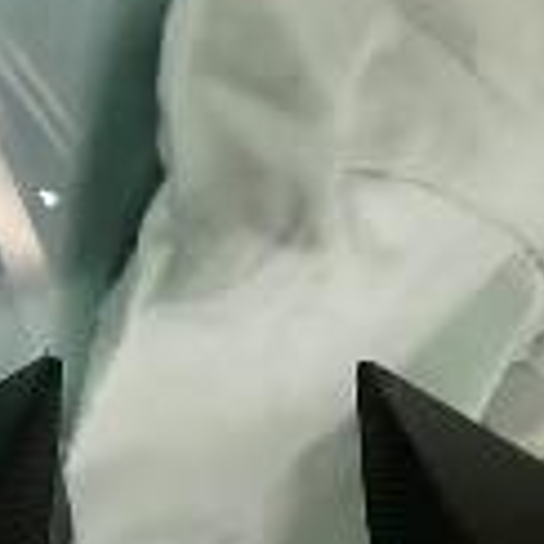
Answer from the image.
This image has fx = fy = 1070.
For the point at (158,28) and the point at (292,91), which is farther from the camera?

The farther one is the point at (292,91).

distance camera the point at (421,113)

The camera is 214 mm from the point at (421,113).

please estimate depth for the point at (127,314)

193 mm.

